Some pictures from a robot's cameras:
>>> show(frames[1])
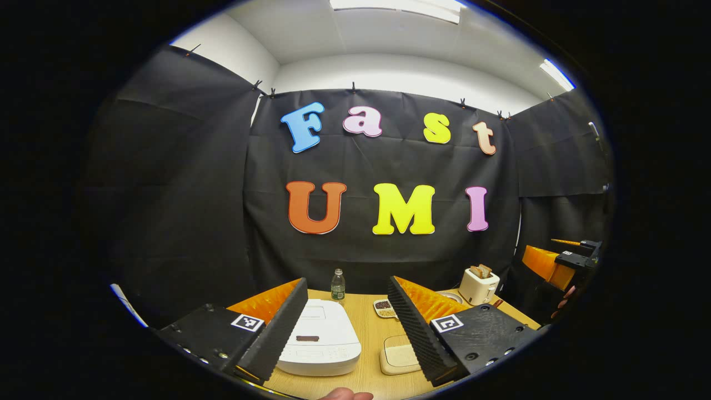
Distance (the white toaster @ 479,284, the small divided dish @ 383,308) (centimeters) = 42
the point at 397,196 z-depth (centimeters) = 89
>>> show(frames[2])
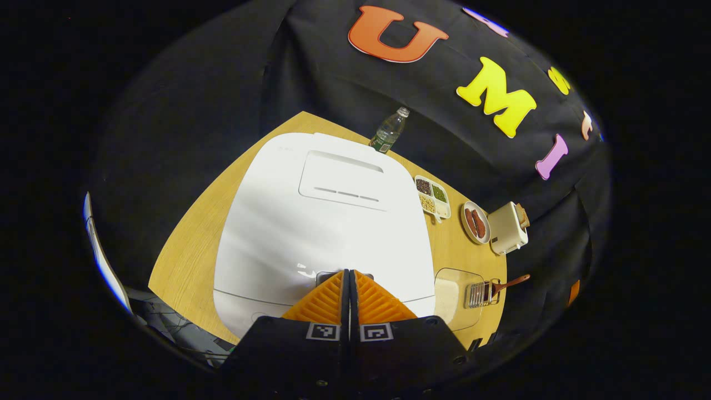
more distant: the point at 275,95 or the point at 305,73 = point at 275,95
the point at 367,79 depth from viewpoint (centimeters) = 47
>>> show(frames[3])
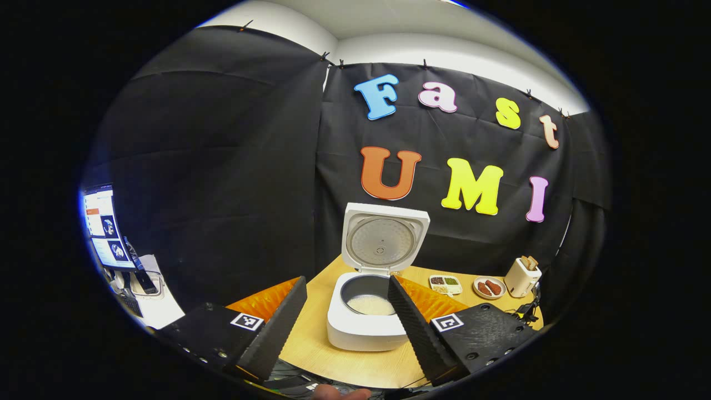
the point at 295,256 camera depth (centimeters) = 90
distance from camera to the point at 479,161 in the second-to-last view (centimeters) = 61
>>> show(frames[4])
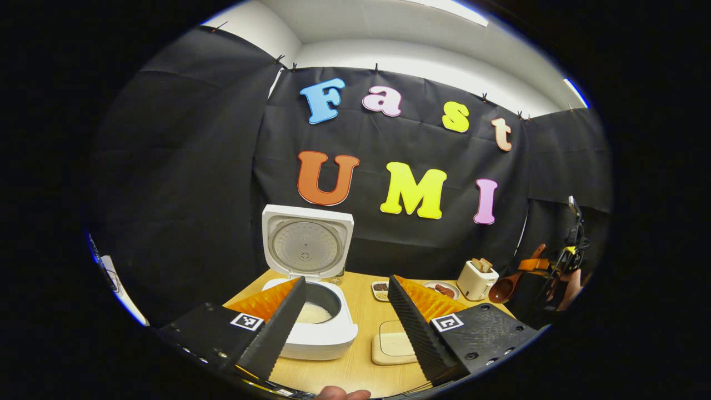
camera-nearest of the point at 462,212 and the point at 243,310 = point at 243,310
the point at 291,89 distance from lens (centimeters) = 82
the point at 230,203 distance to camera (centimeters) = 70
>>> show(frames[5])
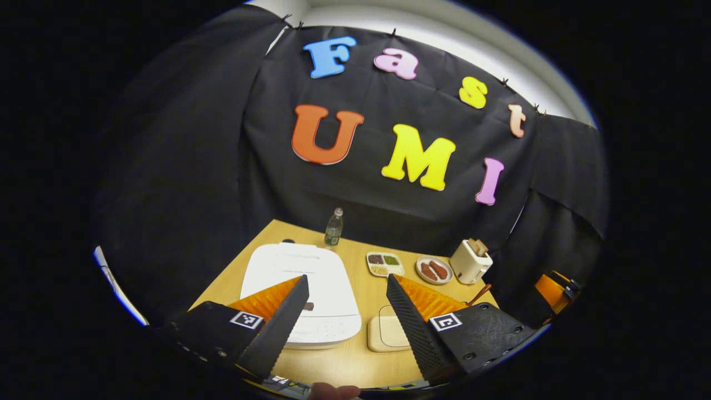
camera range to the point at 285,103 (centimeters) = 66
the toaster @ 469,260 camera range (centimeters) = 61
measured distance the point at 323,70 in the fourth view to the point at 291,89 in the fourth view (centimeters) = 25
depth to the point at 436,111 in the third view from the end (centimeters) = 75
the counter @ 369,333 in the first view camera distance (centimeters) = 45
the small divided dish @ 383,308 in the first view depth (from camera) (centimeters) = 60
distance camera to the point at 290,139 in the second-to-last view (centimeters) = 85
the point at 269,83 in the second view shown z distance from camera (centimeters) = 47
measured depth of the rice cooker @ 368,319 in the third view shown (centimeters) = 28
